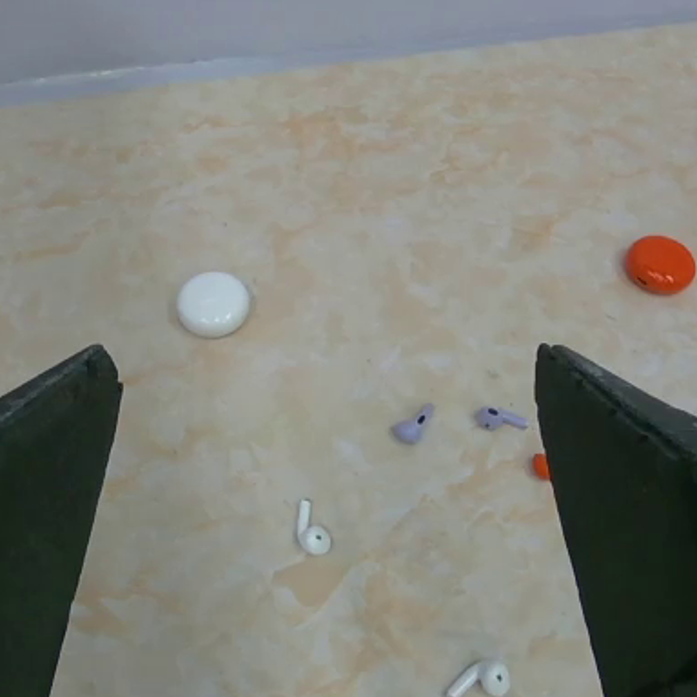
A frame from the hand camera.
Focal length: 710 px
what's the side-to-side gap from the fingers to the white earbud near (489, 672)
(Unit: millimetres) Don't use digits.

Eighty-two millimetres to the right

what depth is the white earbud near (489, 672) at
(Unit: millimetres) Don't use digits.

Three hundred fifty millimetres

